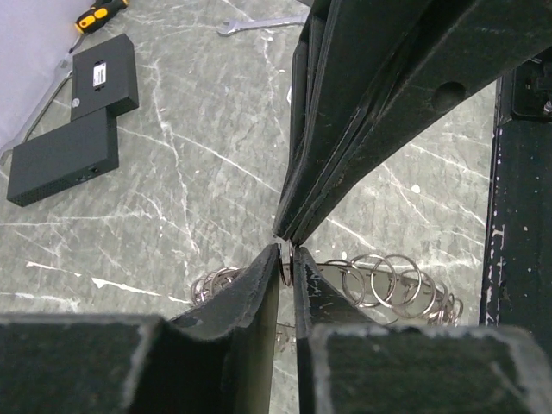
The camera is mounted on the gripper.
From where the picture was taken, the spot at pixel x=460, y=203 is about 14.6 inches away.
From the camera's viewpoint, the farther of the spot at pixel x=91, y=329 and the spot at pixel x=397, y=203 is the spot at pixel x=397, y=203.
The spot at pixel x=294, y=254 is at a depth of 5.2 inches.
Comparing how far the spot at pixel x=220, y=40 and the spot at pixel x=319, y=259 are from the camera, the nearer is the spot at pixel x=319, y=259.
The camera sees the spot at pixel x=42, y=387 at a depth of 1.2 inches.
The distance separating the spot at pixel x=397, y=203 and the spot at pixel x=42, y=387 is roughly 15.4 inches.
